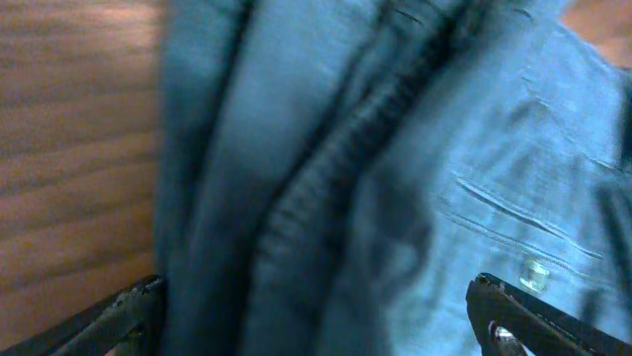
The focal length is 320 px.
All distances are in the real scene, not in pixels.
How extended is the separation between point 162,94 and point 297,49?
0.053 meters

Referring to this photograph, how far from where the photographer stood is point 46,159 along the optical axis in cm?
9.0

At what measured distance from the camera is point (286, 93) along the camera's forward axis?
12.2 centimetres

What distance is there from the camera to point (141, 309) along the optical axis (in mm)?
83

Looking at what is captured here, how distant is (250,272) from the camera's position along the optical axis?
0.106 meters

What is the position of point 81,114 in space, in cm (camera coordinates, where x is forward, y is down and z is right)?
(9.4, -1.9, -7.0)

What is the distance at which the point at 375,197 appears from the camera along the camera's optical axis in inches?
4.99

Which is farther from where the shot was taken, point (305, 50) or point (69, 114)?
point (305, 50)

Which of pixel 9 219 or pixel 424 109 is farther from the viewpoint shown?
pixel 424 109

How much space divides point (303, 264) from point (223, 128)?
0.055 m

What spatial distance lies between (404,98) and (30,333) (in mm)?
150

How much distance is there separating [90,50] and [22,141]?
0.032m

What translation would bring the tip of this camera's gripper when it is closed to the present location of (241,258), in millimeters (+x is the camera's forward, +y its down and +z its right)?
(11, -7, -25)

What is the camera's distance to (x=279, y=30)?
0.123 metres

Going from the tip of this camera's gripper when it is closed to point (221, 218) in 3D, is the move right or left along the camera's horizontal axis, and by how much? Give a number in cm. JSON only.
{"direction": "left", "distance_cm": 3.1}

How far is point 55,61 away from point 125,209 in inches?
1.86

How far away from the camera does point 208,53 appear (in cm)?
11.2

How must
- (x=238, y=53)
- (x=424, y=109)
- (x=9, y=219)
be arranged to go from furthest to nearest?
(x=424, y=109) > (x=238, y=53) > (x=9, y=219)

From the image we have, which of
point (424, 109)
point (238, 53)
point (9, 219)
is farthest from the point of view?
point (424, 109)

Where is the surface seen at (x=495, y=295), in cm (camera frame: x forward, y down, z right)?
(8.2, 3.0, 4.6)

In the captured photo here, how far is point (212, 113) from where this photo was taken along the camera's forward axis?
0.111 meters

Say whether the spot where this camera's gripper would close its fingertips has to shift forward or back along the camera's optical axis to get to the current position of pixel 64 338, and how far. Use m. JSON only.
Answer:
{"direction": "back", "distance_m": 0.035}

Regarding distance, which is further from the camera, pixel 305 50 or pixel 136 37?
pixel 305 50

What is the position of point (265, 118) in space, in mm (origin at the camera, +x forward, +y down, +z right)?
(117, -22, -19)

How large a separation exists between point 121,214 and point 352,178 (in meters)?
0.080

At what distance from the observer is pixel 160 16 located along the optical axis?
10.6cm

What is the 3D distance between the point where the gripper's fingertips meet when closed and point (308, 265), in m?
0.019
